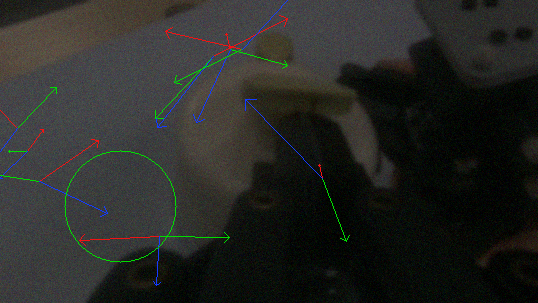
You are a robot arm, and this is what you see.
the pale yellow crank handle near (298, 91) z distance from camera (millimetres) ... 96
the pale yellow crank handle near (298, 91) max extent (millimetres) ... 32
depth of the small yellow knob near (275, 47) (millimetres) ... 172
